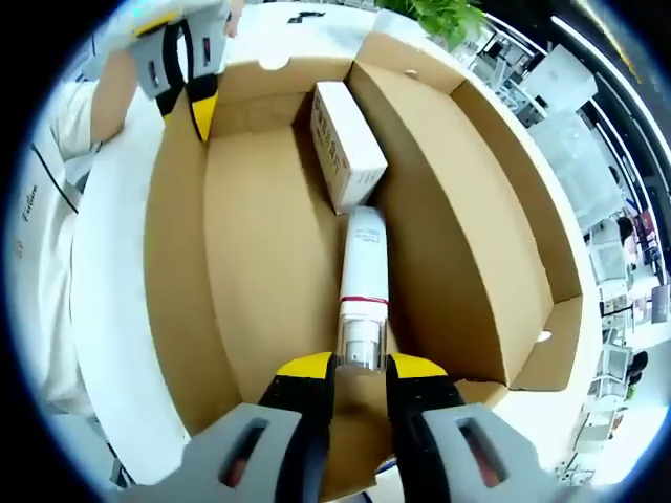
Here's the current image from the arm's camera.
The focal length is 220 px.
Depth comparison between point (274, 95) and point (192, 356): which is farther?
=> Point (274, 95).
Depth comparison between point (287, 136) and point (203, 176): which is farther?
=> Point (287, 136).
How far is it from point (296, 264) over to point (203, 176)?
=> 0.126 m.
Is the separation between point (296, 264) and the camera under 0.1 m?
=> Nope.
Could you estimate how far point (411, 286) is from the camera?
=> 0.159 m.
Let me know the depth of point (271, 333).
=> 0.146 m.
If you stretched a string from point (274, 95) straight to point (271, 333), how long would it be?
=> 0.211 m.
